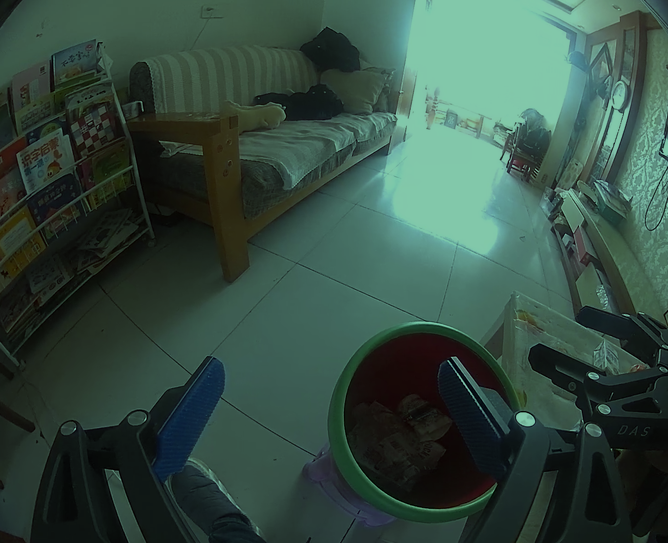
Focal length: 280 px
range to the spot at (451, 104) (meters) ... 3.766
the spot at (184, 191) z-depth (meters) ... 0.977
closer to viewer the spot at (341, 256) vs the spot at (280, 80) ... spot at (341, 256)
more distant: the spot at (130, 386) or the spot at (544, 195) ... spot at (544, 195)
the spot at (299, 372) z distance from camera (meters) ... 0.776
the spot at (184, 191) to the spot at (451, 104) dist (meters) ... 4.525
